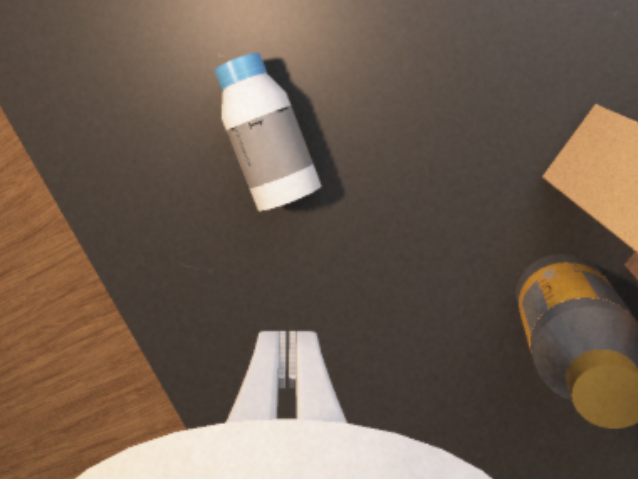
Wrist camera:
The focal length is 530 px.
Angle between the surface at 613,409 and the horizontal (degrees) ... 0°
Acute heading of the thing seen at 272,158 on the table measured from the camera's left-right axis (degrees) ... 69°
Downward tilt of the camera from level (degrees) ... 67°
